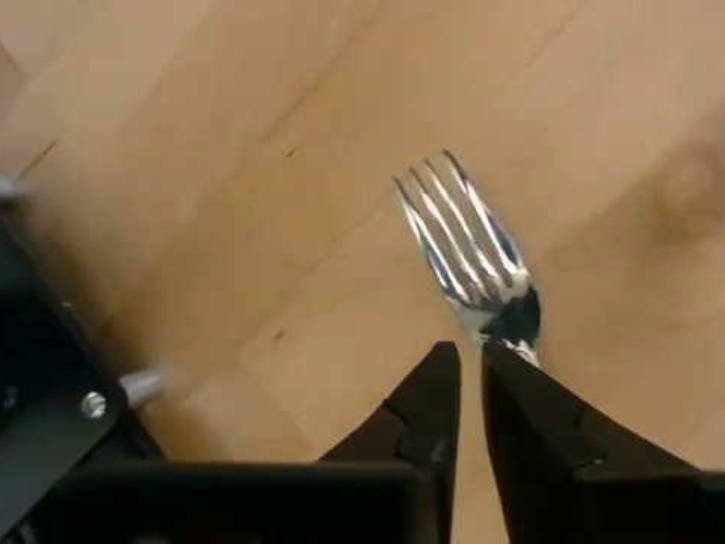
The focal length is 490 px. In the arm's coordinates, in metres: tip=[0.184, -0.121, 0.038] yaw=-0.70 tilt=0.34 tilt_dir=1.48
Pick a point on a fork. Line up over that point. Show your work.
Fork: at (467, 262)
Spot straight below the gripper: (476, 310)
Offset right in the picture ≈ -0.004 m
Offset up in the picture ≈ 0.019 m
Picture right, in the arm's axes = (cos(yaw), sin(yaw)) = (cos(-0.70), sin(-0.70)) = (0.765, -0.644)
Picture up, in the arm's axes = (-sin(yaw), cos(yaw)) = (0.644, 0.765)
Move = offset right × picture right + offset up × picture up = -0.004 × (0.765, -0.644) + 0.019 × (0.644, 0.765) = (0.009, 0.017) m
Goal = tip + move = (0.184, -0.121) + (0.009, 0.017) = (0.193, -0.104) m
Distance to move = √(0.009² + 0.017²) = 0.019 m
Lined up already (within 0.02 m)? 0.019 < 0.02, so yes
